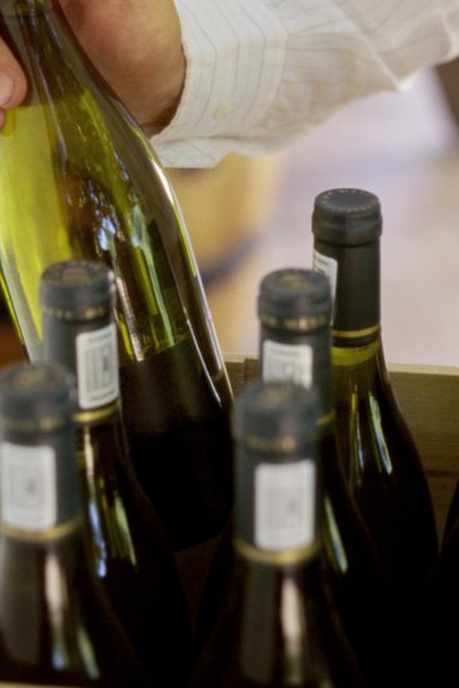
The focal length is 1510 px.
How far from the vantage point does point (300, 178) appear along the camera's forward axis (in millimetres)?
2996

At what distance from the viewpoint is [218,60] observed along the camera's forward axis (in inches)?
34.8

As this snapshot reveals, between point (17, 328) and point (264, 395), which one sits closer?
point (264, 395)

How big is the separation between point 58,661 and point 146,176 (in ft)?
1.07

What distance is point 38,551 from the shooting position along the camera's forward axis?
0.59 metres

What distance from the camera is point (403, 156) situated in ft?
10.2

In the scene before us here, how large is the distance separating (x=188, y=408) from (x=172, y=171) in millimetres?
1188

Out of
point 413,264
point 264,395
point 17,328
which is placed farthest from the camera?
point 413,264

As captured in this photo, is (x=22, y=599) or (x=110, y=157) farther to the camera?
(x=110, y=157)

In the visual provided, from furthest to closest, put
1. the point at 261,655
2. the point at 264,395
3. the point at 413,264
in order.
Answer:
the point at 413,264
the point at 261,655
the point at 264,395

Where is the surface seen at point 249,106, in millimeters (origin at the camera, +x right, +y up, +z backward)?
(13, 148, -935)

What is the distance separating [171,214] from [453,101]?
92.2 inches

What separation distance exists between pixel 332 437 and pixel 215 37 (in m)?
0.29

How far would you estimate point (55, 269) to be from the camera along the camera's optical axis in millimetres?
596

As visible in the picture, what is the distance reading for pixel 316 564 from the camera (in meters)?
0.63

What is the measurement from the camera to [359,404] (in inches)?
30.2

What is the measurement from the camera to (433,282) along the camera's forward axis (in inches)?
103

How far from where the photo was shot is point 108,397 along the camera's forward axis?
0.60 meters

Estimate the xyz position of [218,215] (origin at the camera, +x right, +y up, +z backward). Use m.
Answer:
(-0.01, 0.17, -2.04)

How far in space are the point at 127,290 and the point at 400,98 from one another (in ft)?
8.97

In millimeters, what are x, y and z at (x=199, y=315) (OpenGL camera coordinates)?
(-16, 16, -834)

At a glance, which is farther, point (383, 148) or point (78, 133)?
point (383, 148)

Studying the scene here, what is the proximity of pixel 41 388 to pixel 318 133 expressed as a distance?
2769 mm
